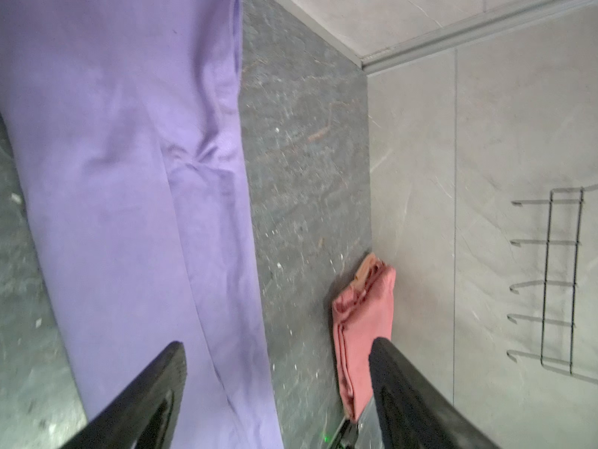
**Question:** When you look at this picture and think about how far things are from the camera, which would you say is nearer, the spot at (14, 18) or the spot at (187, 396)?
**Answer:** The spot at (14, 18).

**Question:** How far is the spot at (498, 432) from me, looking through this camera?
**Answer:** Roughly 65.9 cm.

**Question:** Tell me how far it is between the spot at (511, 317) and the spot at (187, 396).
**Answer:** Roughly 67.3 cm.

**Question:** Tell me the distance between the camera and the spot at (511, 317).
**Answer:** Roughly 59.7 cm.

